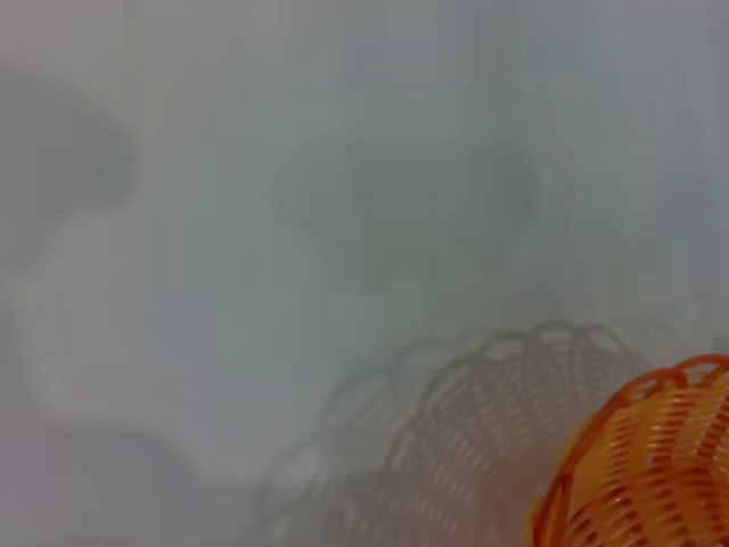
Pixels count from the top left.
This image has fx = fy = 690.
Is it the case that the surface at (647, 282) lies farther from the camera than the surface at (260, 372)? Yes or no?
yes
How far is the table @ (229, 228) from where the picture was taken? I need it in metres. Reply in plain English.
The camera sees the table @ (229, 228) at a depth of 0.200 meters.
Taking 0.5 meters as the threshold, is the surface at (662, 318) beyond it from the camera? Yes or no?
no
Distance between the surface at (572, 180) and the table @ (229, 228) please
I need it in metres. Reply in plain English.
The estimated distance from the table @ (229, 228) to the surface at (572, 180) is 0.167 meters.
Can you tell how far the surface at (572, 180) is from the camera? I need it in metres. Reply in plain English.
The distance between the camera and the surface at (572, 180) comes out to 0.301 meters.
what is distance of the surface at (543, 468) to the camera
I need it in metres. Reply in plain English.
The surface at (543, 468) sits 0.262 meters from the camera.
